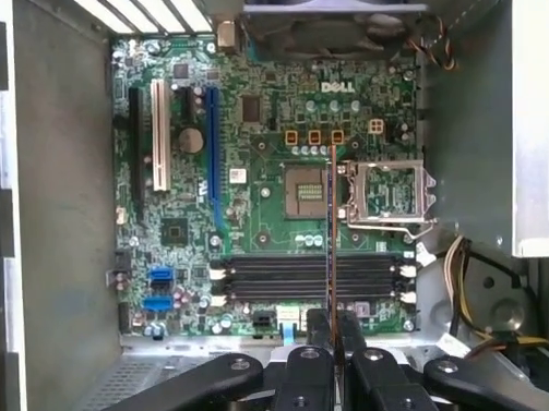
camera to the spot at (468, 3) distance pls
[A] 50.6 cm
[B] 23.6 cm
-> [B]
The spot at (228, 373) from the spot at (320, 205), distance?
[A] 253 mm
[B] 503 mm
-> [A]
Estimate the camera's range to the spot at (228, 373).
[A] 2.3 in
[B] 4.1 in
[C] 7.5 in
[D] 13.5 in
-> [B]
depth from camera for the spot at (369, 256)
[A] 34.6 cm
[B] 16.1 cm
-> [A]
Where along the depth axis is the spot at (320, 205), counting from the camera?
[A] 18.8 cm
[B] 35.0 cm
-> [B]
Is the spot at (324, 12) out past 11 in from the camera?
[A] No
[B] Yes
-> [A]
